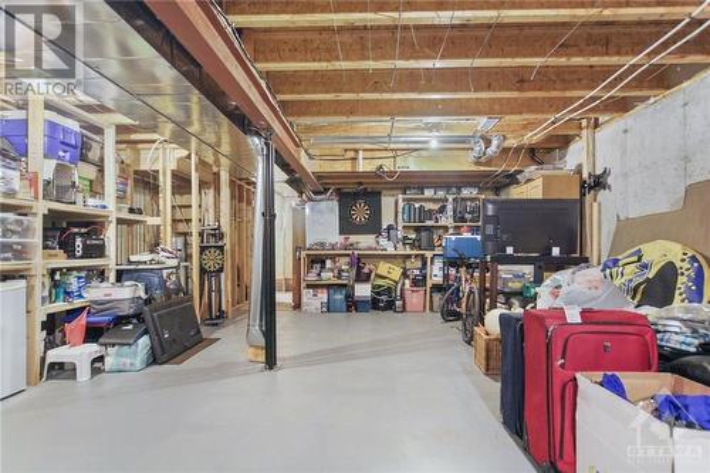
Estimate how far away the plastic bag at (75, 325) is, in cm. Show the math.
Edges: (83, 308), (80, 345)
Real size ≈ 34.0 cm
Apparent size = √((83 − 80)² + (345 − 308)²) = 37 px
Focal length ≈ 390 px
Distance from the camera = focal length × real size / apparent size = 390 × 34.0 / 37 = 358.4 cm
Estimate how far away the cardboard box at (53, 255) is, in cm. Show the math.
Edges: (42, 255), (66, 255)
Real size ≈ 21.5 cm
Apparent size = 66 − 42 = 24 px
Distance from the camera = focal length × real size / apparent size = 390 × 21.5 / 24 = 349.4 cm
